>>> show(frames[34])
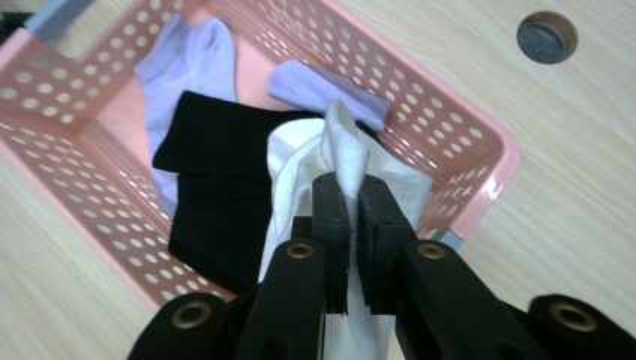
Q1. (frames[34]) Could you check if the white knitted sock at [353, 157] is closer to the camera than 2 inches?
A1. No.

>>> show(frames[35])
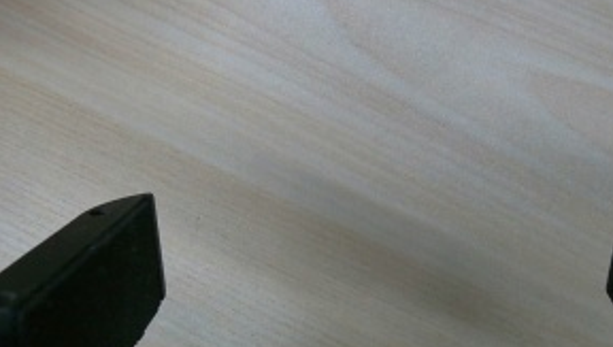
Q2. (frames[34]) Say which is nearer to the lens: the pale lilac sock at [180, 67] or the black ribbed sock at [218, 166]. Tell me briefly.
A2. The black ribbed sock, by the look of it.

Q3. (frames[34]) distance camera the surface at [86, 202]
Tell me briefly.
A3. 8 inches, roughly.

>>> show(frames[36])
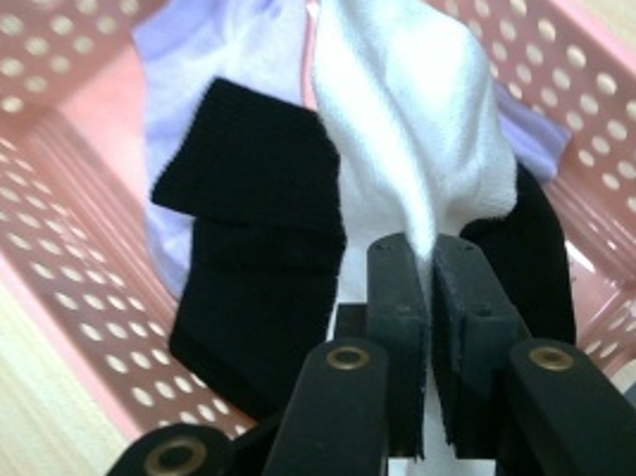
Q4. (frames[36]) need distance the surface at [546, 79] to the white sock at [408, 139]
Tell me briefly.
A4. Approximately 5 inches.

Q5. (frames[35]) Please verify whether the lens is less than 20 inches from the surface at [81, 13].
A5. Yes.

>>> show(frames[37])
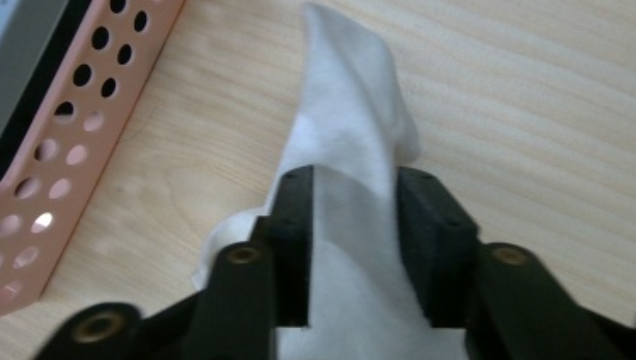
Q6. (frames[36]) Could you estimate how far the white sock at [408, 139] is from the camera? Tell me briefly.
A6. About 5 inches from the camera.

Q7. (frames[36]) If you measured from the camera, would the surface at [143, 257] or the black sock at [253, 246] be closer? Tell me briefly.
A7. It looks like the black sock at [253, 246] is nearer.

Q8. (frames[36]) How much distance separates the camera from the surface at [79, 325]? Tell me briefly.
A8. The surface at [79, 325] sits about 8 inches away.

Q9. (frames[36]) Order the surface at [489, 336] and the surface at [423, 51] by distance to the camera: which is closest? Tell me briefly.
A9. I'd say the surface at [489, 336].

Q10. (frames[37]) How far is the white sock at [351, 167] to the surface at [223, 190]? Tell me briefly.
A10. Somewhere around 3 inches.

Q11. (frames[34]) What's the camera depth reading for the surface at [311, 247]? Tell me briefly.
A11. It's roughly 3 inches from the lens.

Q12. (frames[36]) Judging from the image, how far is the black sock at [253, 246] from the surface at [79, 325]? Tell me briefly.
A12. ~3 inches

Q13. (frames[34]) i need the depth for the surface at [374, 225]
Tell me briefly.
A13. I'd estimate 3 inches.

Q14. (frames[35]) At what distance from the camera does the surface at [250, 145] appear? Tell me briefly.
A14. Maybe 6 inches.

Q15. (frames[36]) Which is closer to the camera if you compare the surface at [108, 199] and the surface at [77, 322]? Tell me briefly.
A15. The surface at [77, 322] is the nearer one.

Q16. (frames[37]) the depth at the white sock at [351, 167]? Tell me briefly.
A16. Roughly 5 inches from the viewpoint.

